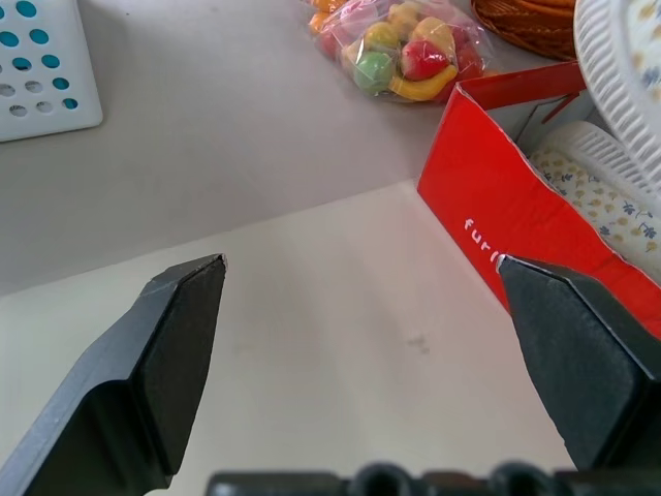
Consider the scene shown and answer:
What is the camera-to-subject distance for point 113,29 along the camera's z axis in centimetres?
35.2

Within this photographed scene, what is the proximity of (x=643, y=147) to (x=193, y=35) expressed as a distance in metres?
0.354

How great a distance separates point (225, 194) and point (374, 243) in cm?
10.0

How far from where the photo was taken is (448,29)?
0.308 meters

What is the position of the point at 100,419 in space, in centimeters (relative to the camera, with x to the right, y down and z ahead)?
(-3.4, 2.5, 6.0)

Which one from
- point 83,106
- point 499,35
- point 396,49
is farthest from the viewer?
point 499,35

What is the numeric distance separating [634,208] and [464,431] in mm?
147

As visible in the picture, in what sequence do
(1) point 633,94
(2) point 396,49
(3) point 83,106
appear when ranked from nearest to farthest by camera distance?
(1) point 633,94 → (3) point 83,106 → (2) point 396,49

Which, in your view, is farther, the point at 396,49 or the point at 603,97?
the point at 396,49

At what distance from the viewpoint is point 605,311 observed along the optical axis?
2.70 inches

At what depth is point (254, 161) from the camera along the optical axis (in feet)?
0.923

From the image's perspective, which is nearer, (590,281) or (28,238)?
(590,281)

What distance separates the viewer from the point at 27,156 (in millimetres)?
261

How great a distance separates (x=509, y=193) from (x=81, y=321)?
0.745 feet

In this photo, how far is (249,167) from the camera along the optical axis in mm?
278

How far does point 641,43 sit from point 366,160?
0.168 metres

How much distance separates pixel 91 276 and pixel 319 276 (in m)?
0.124

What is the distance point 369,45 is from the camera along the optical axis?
1.016 ft

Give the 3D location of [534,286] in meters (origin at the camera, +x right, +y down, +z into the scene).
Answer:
(0.044, 0.008, 0.087)

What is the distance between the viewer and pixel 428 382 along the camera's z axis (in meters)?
0.204

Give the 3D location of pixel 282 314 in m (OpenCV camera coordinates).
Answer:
(-0.026, 0.034, 0.217)

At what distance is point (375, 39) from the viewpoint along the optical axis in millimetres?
309

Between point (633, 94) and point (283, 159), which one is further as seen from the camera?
point (283, 159)
